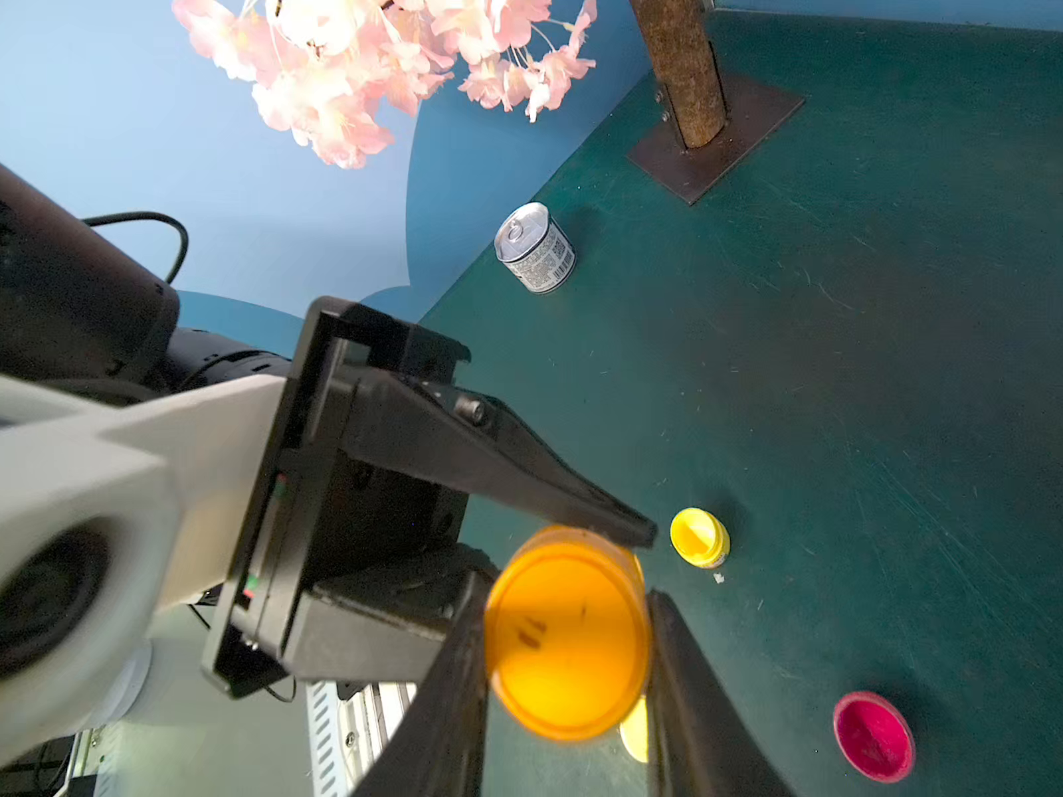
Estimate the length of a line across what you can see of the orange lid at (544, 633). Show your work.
True span ≈ 3.1 cm
Opposite edges: (485, 633), (652, 633)
Span in the image = 652 - 485 = 167 px
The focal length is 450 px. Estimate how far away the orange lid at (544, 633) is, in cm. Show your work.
Distance from the camera = focal length · true span / span in the image = 450 · 3.1 / 167 = 8.4 cm
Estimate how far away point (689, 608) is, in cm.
30.6
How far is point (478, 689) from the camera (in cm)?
8.1
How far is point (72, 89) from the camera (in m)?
0.429
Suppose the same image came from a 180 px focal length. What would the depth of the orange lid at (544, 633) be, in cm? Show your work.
Distance from the camera = focal length · true span / span in the image = 180 · 3.1 / 167 = 3.3 cm
